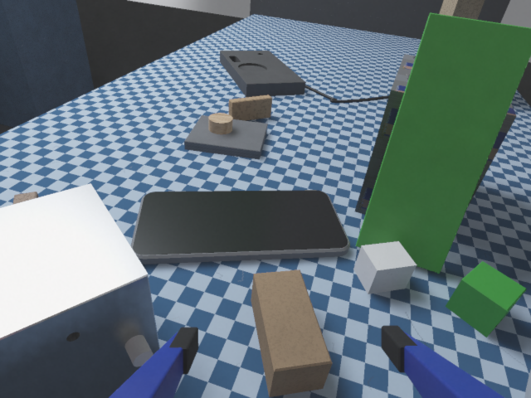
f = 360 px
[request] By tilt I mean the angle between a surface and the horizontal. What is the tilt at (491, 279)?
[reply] 0°
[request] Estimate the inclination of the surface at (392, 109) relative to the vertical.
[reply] 0°
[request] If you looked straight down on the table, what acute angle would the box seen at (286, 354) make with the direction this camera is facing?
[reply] 14°
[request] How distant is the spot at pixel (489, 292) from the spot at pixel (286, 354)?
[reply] 0.13 m
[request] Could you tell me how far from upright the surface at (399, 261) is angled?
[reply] 90°
